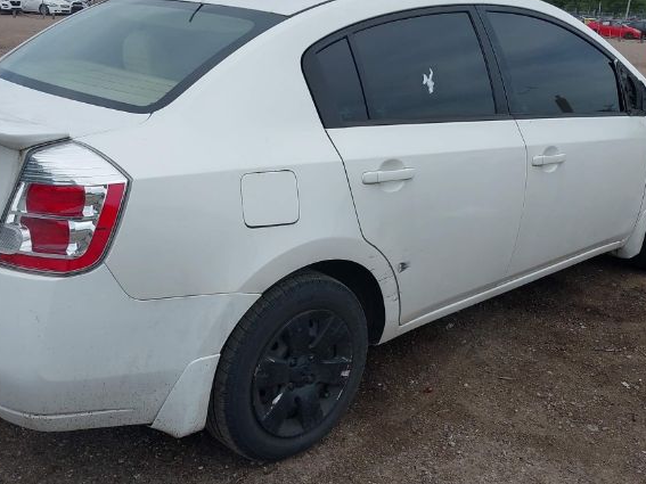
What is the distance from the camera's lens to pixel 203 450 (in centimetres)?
296

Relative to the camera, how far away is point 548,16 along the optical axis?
3.84 meters

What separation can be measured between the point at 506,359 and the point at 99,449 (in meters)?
1.94

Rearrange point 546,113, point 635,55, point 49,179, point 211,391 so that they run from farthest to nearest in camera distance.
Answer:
point 635,55 → point 546,113 → point 211,391 → point 49,179

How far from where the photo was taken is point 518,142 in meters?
3.40

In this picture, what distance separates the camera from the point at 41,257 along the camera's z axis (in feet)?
7.21

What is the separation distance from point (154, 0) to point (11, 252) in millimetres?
1548

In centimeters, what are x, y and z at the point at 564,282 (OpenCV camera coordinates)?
(148, 25, 480)

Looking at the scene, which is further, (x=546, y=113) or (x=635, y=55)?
(x=635, y=55)

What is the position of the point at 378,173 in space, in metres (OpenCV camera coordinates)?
(0.20, -0.25, 2.83)

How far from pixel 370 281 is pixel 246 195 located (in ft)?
2.53

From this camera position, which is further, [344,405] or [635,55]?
[635,55]

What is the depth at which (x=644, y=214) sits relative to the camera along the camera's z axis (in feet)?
14.8

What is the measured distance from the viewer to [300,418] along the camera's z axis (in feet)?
9.45

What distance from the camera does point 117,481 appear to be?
2.76 m

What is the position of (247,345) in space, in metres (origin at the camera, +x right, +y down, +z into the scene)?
(-0.25, 0.34, 2.56)

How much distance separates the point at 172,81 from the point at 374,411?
1588 mm

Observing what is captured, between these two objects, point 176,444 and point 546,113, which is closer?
point 176,444

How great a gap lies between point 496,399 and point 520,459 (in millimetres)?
457

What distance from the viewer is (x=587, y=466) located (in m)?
2.98

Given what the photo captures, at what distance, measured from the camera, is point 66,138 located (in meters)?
2.26

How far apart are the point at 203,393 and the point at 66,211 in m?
0.74

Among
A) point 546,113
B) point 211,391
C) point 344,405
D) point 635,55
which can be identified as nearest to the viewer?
point 211,391
